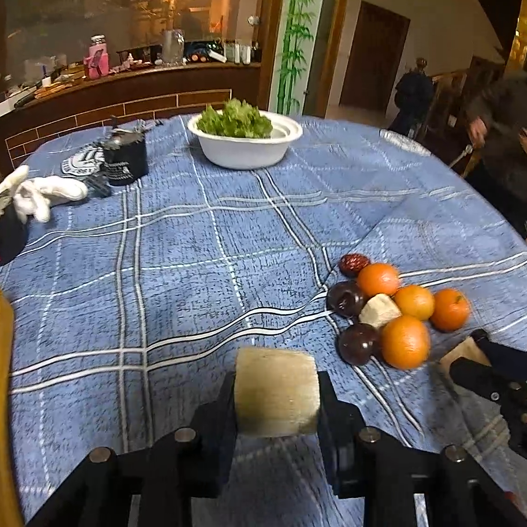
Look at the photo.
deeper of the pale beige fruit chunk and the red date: red date
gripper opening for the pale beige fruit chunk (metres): 0.03
